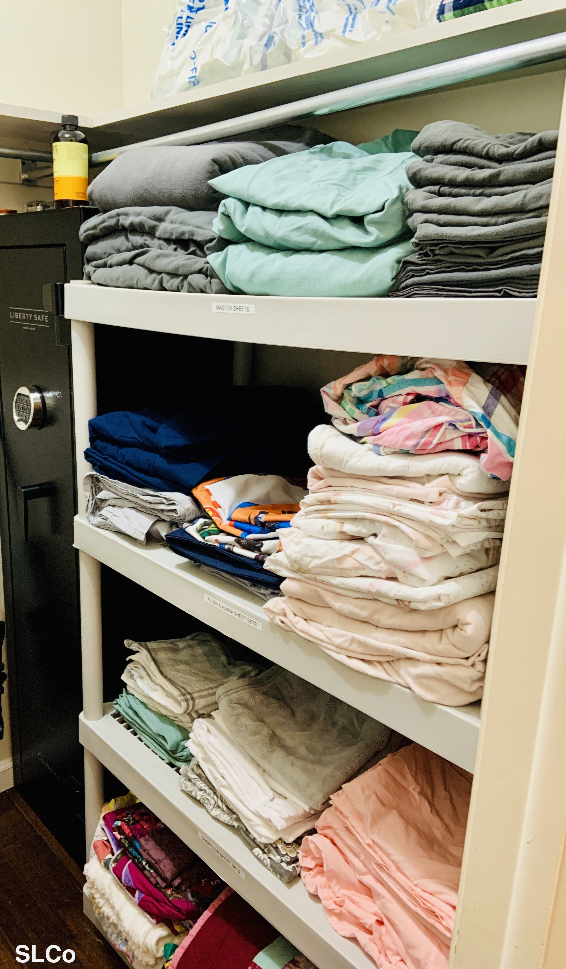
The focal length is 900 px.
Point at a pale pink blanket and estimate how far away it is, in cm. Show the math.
Position in the image: (394, 639)
Opposite edges: (266, 604), (485, 664)
Size in pixels = √((485 − 266)² + (664 − 604)²) = 227 px
Physical size ≈ 29.9 cm
Distance = focal length × physical size / size in pixels = 900 × 29.9 / 227 = 118.5 cm
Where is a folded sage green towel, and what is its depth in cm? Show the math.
Position in the image: (299, 732)
Opposite edges: (218, 691), (365, 763)
Size in pixels = √((365 − 218)² + (763 − 691)²) = 164 px
Physical size ≈ 29.3 cm
Distance = focal length × physical size / size in pixels = 900 × 29.3 / 164 = 160.8 cm
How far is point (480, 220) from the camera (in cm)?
110.5
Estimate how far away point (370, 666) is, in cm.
122.7
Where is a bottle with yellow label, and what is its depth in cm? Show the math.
Position in the image: (70, 164)
Opposite edges: (70, 114), (70, 204)
Size in pixels = 204 − 114 = 90 px
Physical size ≈ 18.4 cm
Distance = focal length × physical size / size in pixels = 900 × 18.4 / 90 = 184.0 cm
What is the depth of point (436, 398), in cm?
119.7
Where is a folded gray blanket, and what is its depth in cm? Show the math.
Position in the image: (191, 170)
Opposite edges: (89, 197), (327, 135)
Size in pixels = √((327 − 89)² + (197 − 135)²) = 246 px
Physical size ≈ 41.3 cm
Distance = focal length × physical size / size in pixels = 900 × 41.3 / 246 = 151.1 cm
